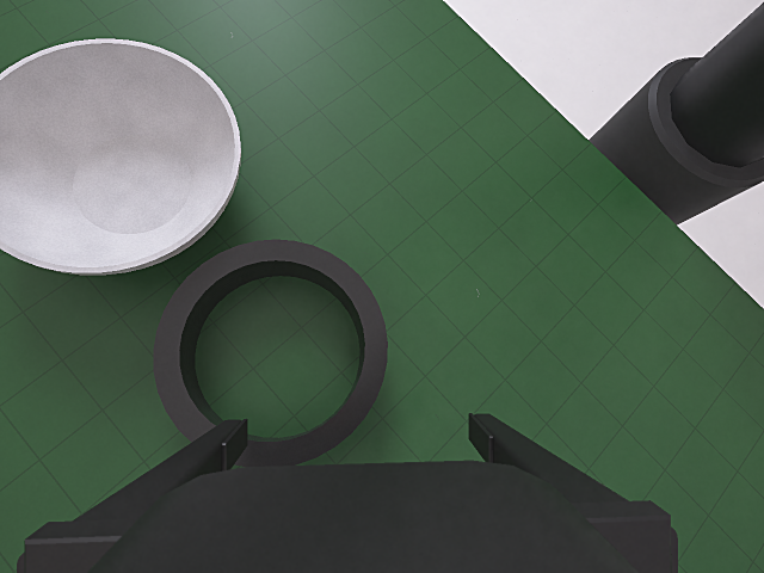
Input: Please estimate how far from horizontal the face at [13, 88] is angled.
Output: 74 deg.
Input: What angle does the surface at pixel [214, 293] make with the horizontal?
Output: 90 deg.
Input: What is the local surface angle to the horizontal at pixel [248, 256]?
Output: 0 deg.
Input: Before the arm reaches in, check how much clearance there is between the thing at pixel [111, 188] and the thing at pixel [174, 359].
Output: 0.01 m.
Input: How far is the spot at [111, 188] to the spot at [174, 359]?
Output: 0.10 m.
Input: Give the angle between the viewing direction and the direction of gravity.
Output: 17 deg.
